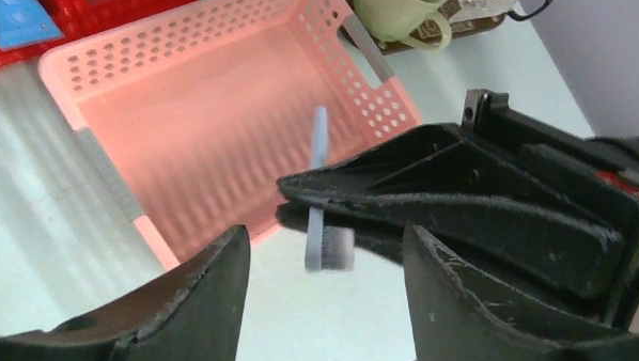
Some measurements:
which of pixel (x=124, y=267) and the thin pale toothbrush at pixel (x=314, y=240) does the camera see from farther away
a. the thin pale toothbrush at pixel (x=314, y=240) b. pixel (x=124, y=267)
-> b
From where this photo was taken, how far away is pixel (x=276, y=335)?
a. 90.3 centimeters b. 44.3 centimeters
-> b
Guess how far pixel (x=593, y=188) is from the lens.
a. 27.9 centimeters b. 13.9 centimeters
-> b
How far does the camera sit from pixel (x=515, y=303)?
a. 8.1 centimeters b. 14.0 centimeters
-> a
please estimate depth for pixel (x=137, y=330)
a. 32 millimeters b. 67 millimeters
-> b
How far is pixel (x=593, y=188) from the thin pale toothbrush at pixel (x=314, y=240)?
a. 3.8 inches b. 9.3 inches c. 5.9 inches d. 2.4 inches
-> a
